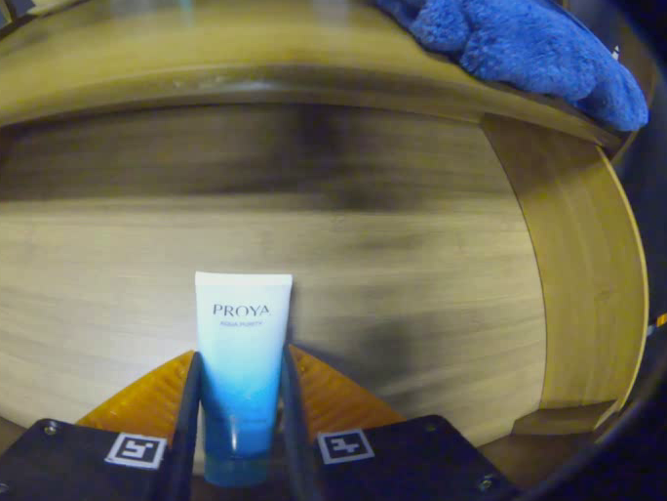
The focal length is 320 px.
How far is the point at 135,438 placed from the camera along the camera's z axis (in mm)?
58

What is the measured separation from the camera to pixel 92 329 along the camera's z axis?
14.4 cm

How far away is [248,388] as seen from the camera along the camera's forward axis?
5.13 inches

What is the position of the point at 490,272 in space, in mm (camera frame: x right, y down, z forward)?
(118, 19, 214)

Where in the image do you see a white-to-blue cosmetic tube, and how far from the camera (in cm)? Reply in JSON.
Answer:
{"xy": [241, 350], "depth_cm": 13.4}

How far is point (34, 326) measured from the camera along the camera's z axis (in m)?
0.13

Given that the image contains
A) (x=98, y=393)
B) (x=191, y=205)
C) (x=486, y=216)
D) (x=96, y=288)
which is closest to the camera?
(x=98, y=393)

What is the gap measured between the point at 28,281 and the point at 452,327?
0.946ft

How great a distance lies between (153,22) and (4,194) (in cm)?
21.9

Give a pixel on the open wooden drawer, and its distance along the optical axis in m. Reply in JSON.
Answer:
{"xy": [235, 262], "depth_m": 0.182}

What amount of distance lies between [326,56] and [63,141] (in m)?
0.26

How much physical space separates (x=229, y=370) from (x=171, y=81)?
0.14 meters

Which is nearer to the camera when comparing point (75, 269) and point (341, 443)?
point (341, 443)

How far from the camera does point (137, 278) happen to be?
165mm

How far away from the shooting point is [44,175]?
0.18m

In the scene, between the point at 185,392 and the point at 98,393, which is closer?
the point at 185,392

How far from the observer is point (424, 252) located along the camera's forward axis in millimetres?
210

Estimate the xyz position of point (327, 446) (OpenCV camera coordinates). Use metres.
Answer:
(0.003, 0.058, 0.068)

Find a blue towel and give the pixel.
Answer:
(488, 27)

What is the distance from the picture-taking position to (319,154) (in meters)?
0.23
